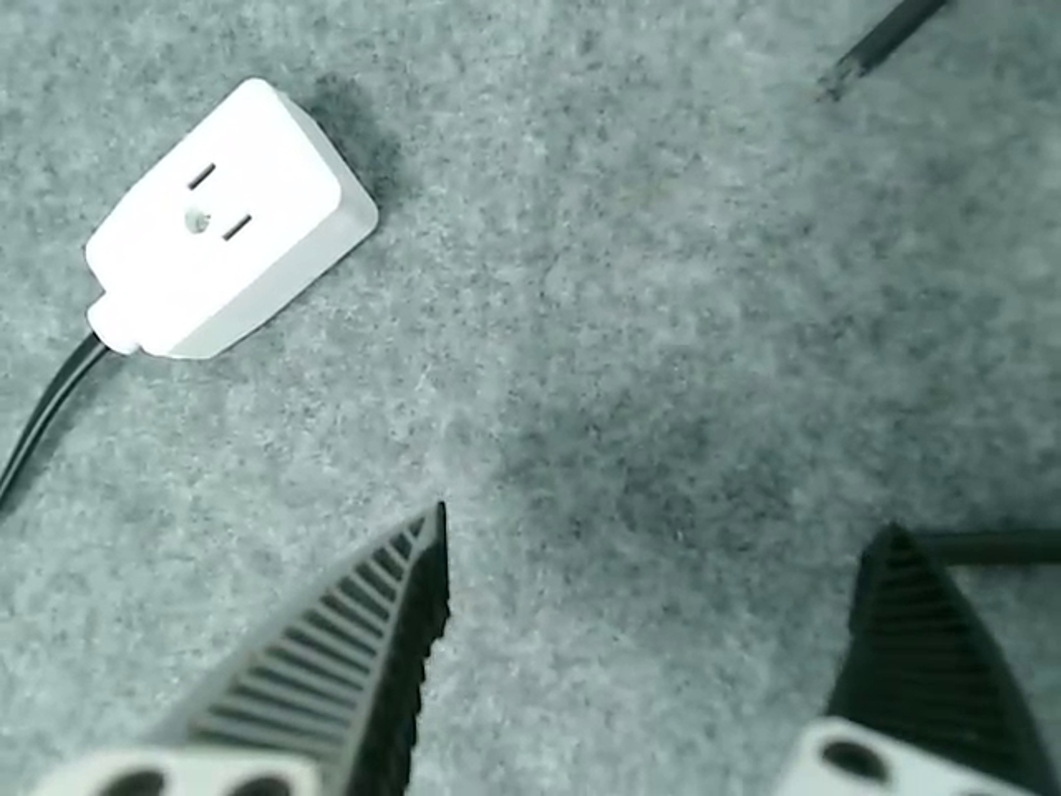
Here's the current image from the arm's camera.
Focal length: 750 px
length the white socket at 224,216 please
5 cm

